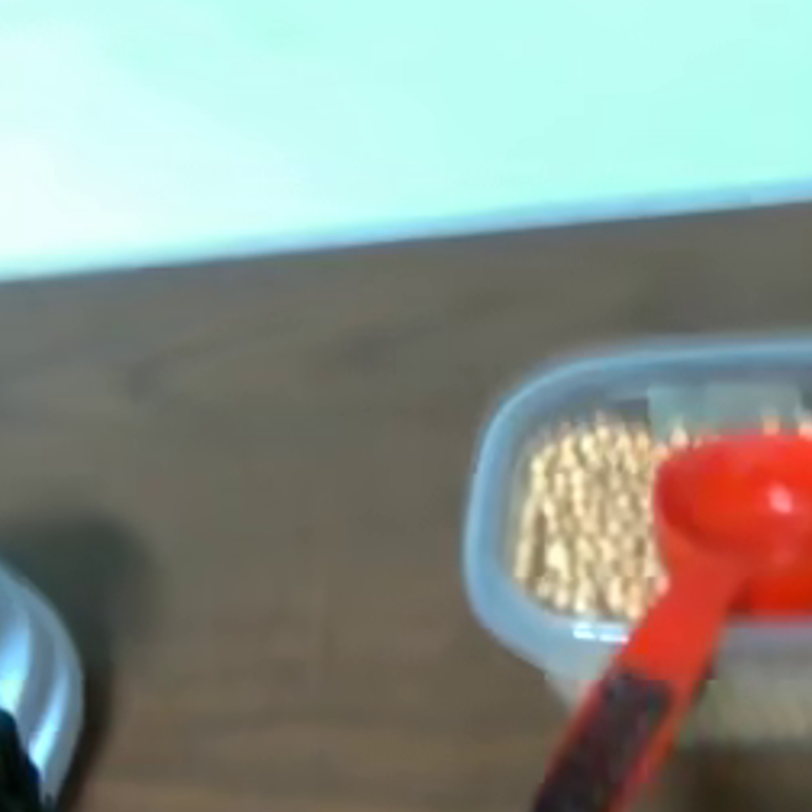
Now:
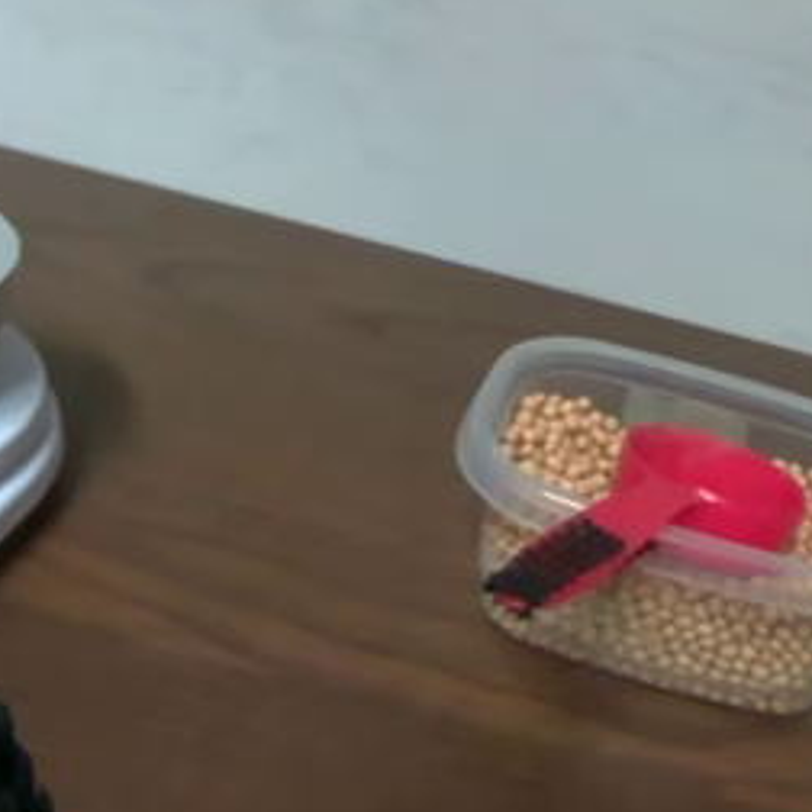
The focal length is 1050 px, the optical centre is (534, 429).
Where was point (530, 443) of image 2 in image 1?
[553, 516]
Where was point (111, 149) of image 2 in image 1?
[50, 249]
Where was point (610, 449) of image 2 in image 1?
[647, 484]
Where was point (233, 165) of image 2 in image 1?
[174, 220]
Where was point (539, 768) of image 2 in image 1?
out of view
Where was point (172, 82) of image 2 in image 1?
[74, 160]
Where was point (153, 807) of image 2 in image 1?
out of view
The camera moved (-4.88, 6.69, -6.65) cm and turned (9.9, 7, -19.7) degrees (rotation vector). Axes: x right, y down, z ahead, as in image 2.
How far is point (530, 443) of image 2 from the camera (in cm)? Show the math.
Match in image 1: (553, 516)
Lens distortion: small
With the camera's turn undone = (553, 516) rotated by (-9.9, -7, 19.7) degrees = (362, 680)
Disparity in y = 680 - 443 = 237 px
Pixels from centre = 680 - 429 = 251 px
Depth = (focal length * move down - pixels from centre * move ahead) / disparity = (1050 * 6.69 - 251 * (-6.65)) / 237 = (7024.5 - (-1669.15)) / 237 = 8693.65 / 237 = 36.7 cm
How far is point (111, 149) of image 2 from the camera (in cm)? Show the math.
Match in image 1: (50, 249)
Lens distortion: small
With the camera's turn undone = (50, 249) rotated by (-9.9, -7, 19.7) degrees = (-33, 244)
Disparity in x = -33 - 111 = -144 px
Pixels from centre = -33 - 534 = -567 px
Depth = (focal length * move right - pixels from centre * move ahead) / disparity = (1050 * (-4.88) - (-567) * (-6.65)) / (-144) = (-5124 - 3770.55) / (-144) = -8894.55 / (-144) = 61.8 cm
